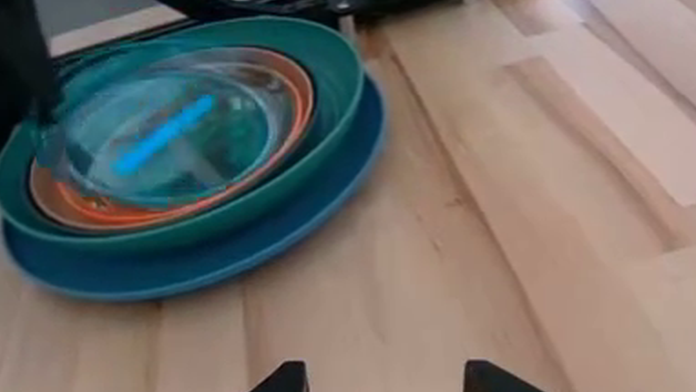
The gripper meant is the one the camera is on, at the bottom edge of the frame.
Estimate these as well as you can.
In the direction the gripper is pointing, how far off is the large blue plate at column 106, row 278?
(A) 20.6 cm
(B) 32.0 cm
(A) 20.6 cm
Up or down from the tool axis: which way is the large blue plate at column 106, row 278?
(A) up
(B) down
(B) down
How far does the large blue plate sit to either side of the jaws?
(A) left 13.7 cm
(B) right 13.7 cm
(A) left 13.7 cm
